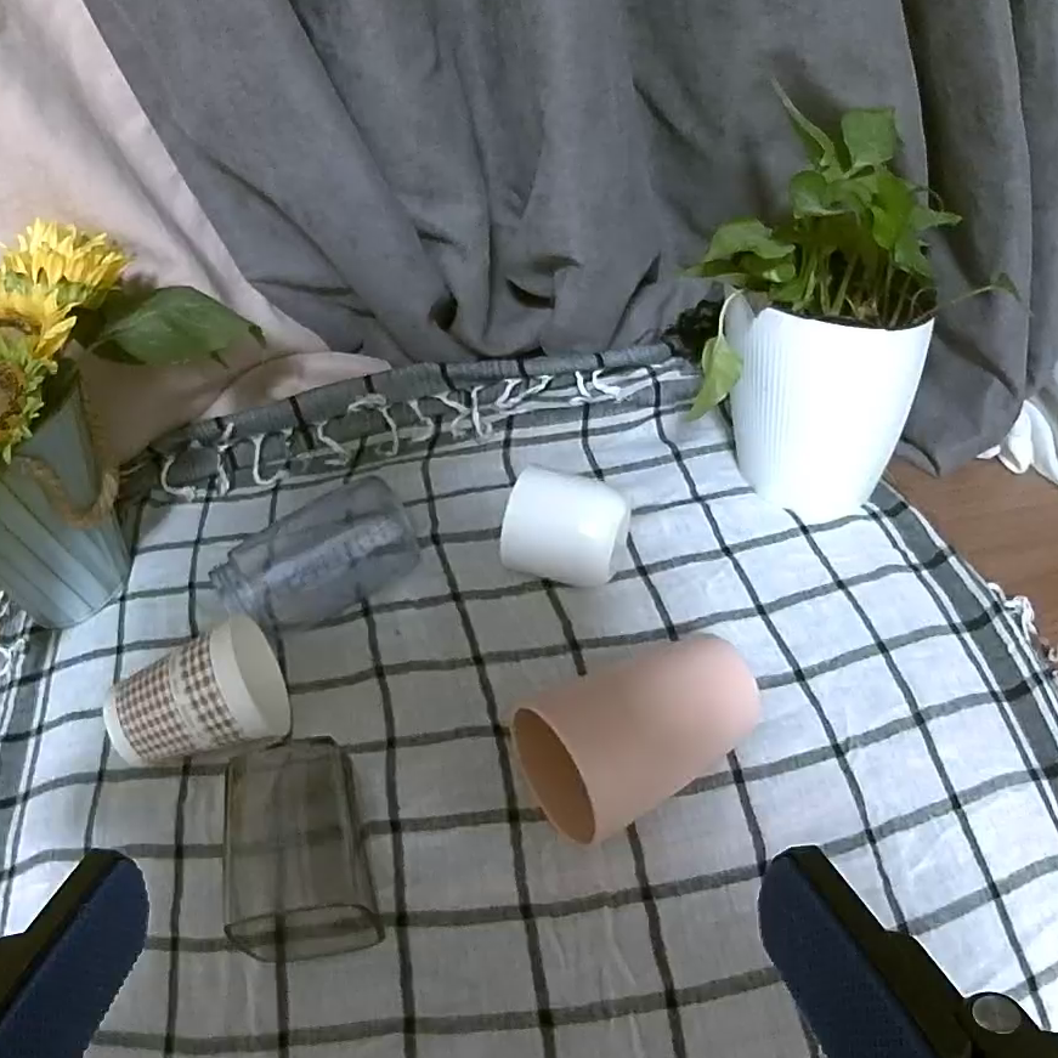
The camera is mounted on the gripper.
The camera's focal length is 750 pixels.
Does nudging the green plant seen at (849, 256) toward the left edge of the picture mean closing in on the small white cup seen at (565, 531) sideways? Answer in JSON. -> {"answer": "yes"}
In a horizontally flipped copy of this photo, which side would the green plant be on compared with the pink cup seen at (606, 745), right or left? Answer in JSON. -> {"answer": "left"}
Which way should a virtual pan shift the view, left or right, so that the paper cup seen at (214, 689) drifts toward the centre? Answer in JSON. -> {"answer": "left"}
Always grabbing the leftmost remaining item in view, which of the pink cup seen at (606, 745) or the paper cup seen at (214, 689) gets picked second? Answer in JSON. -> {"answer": "the pink cup"}
